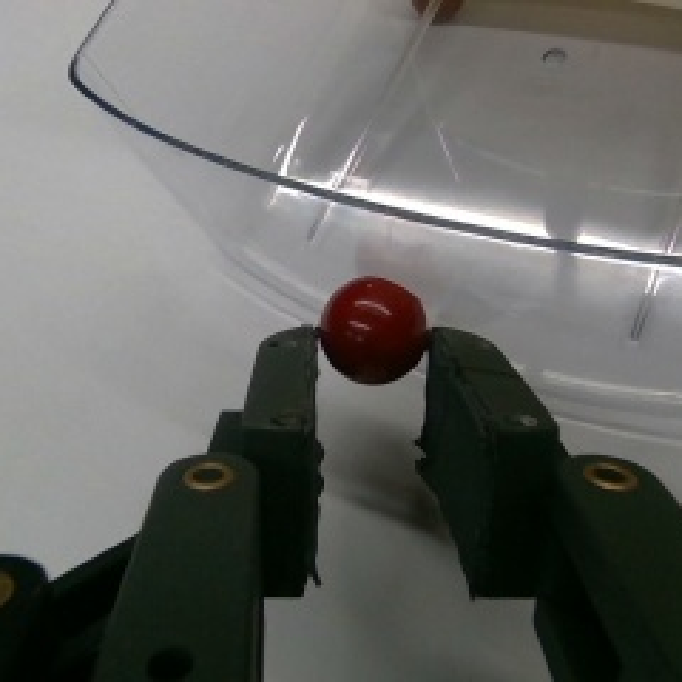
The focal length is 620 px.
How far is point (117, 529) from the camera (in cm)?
12.4
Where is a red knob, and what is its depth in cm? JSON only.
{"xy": [373, 331], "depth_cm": 9.3}
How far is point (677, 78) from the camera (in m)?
0.160
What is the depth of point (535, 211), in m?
0.146
